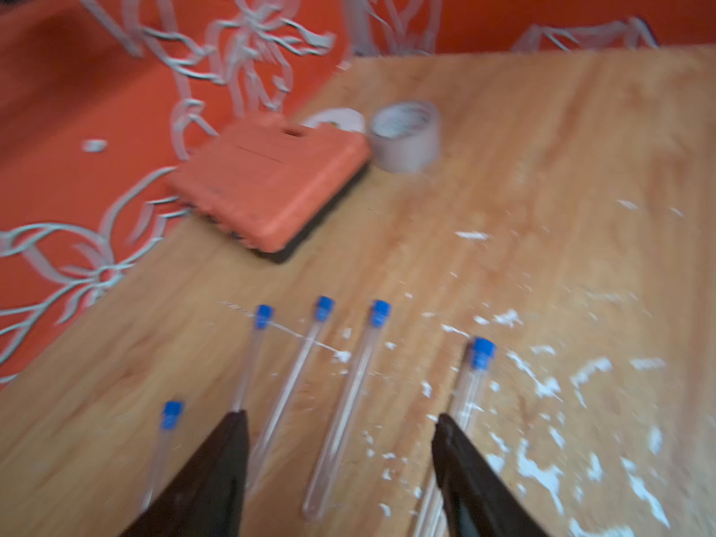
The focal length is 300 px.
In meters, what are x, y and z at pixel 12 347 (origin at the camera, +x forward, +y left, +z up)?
(0.373, 0.454, -0.096)

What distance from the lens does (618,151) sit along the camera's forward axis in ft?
1.100

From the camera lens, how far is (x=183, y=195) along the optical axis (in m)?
0.420

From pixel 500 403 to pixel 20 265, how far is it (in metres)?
0.554

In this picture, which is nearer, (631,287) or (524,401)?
(524,401)

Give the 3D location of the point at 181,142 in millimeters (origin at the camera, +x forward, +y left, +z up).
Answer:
(468, 288, 193)

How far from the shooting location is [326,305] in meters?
0.301

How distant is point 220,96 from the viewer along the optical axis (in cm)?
49.9

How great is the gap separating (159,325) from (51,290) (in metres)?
0.186

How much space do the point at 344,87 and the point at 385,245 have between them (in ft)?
1.369

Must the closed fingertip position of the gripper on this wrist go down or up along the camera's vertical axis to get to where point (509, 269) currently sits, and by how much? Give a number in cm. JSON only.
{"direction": "up", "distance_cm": 4.8}

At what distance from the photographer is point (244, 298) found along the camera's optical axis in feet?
1.128

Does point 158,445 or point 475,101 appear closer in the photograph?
point 158,445

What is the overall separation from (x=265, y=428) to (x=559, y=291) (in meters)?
0.271

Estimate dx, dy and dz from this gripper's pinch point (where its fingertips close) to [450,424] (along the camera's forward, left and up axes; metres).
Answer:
(-0.009, -0.031, 0.007)

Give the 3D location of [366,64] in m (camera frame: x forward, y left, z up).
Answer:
(0.639, -0.017, 0.413)

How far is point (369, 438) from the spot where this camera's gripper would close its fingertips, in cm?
15.6

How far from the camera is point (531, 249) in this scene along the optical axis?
293 millimetres

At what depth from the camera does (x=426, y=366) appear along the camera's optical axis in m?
0.254

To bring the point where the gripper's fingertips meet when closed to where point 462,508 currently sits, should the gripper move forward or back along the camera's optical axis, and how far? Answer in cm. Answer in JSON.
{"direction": "back", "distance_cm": 2.9}

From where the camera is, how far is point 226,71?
495 millimetres

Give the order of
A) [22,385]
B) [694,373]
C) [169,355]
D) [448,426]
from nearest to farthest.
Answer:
1. [448,426]
2. [694,373]
3. [169,355]
4. [22,385]

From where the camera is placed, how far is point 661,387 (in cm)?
21.2

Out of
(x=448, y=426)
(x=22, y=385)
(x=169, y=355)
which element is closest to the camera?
(x=448, y=426)

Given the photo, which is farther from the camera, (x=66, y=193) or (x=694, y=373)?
(x=66, y=193)

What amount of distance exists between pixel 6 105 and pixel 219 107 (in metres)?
0.264

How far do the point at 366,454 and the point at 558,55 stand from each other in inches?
22.94
